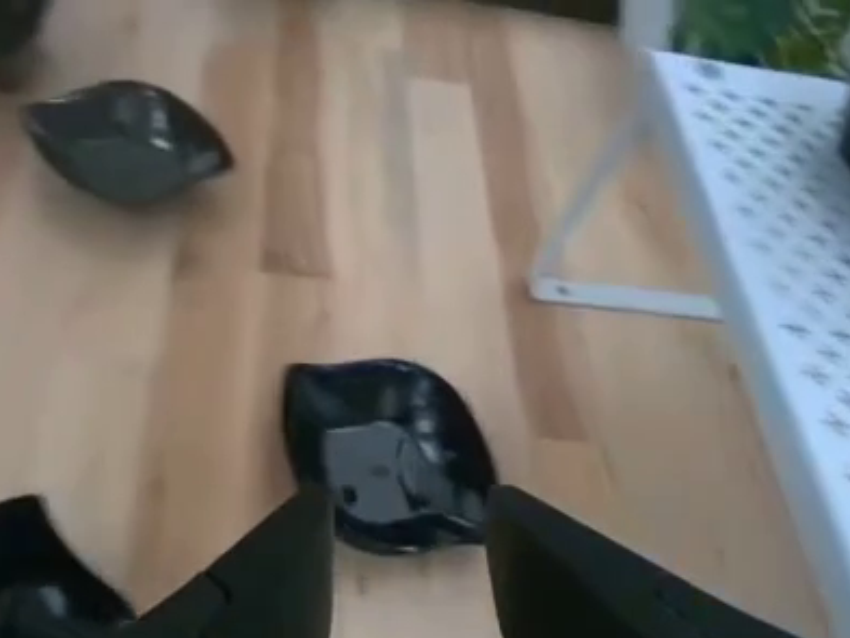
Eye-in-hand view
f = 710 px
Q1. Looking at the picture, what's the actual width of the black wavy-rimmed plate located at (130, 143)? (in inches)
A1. Around 3.2 in across.

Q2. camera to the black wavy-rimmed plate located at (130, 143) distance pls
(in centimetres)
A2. The camera is 36.5 cm from the black wavy-rimmed plate located at (130, 143).

